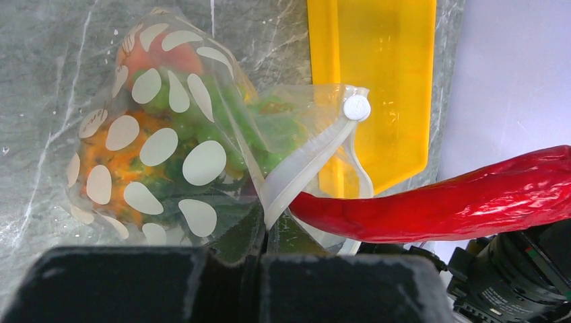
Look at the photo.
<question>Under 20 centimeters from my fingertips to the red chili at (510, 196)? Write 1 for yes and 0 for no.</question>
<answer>1</answer>
